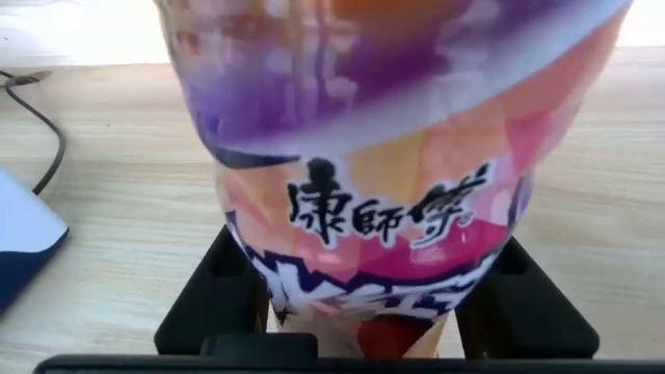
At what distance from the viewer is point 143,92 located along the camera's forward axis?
406mm

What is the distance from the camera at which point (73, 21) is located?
455mm

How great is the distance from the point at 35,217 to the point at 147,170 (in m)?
0.089

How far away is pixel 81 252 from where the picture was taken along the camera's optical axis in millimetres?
230

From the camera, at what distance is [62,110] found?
0.394m

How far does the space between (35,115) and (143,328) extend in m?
0.359

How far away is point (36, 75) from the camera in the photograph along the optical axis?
19.24 inches

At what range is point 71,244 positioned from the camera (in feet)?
0.777

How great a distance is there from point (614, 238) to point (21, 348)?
13.46 inches

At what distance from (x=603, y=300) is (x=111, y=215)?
31.9 centimetres

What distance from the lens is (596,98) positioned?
0.305m

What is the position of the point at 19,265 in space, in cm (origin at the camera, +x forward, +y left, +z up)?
(20.5, 19.0, -4.6)

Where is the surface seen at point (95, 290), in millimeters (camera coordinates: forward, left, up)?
(207, 146, -62)

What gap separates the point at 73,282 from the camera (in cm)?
21.3

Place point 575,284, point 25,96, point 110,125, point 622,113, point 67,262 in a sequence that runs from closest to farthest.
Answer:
point 575,284 → point 67,262 → point 622,113 → point 110,125 → point 25,96

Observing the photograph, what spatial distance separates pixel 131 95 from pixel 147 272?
0.930 ft

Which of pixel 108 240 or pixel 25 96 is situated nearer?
pixel 108 240

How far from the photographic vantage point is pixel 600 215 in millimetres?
215

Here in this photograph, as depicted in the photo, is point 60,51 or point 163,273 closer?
point 163,273

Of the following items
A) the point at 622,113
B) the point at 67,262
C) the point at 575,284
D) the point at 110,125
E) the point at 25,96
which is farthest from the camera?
the point at 25,96

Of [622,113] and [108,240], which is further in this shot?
[622,113]

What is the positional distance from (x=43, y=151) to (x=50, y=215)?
0.506 feet

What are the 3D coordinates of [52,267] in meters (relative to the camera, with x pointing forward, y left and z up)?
(0.223, 0.186, -0.052)
